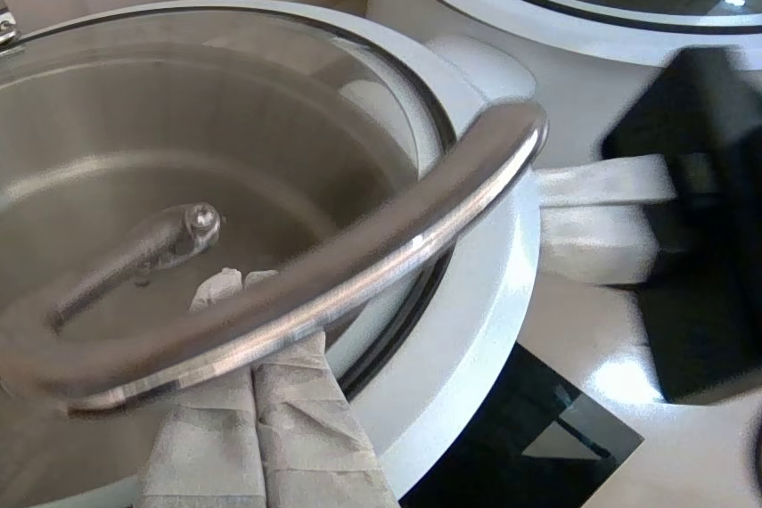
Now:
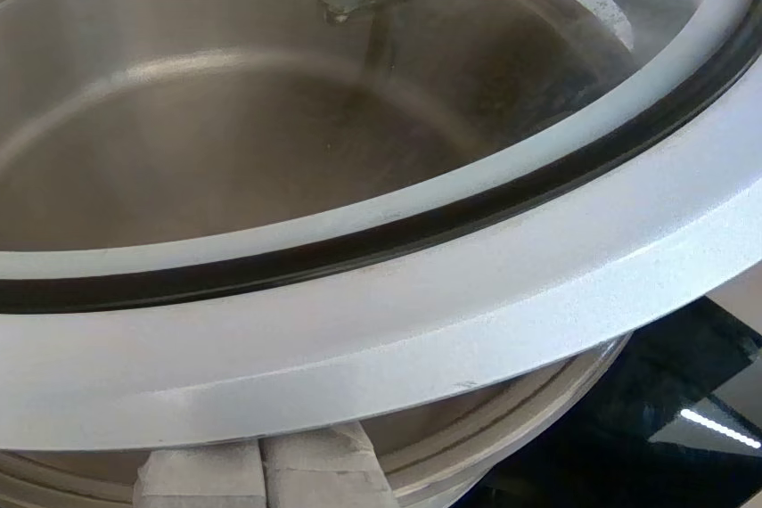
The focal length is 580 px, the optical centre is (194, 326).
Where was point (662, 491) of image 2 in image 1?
[527, 498]
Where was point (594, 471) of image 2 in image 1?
[473, 488]
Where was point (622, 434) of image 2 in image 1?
[494, 452]
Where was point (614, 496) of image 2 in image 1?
out of view
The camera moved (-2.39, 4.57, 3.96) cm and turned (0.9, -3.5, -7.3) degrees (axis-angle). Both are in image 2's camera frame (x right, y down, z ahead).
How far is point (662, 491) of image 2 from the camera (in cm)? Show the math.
Same point in image 1: (527, 498)
Lens distortion: small
Without the rotation = (527, 498) rotated by (-0.9, 3.5, 7.3) degrees = (551, 560)
Parallax in x = 551 - 662 = -111 px
Pixels from centre = 551 - 194 = 357 px
Depth = (focal length * move right - pixels from centre * move ahead) / parallax = (580 * (-2.39) - 357 * 3.96) / (-111) = (-1386.2 - 1413.72) / (-111) = -2799.92 / (-111) = 25.2 cm
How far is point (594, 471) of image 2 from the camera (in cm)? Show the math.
Same point in image 1: (473, 488)
Lens distortion: small
Without the rotation = (473, 488) rotated by (-0.9, 3.5, 7.3) degrees = (495, 541)
Parallax in x = 495 - 594 = -99 px
Pixels from centre = 495 - 194 = 301 px
Depth = (focal length * move right - pixels from centre * move ahead) / parallax = (580 * (-2.39) - 301 * 3.96) / (-99) = (-1386.2 - 1191.96) / (-99) = -2578.16 / (-99) = 26.0 cm
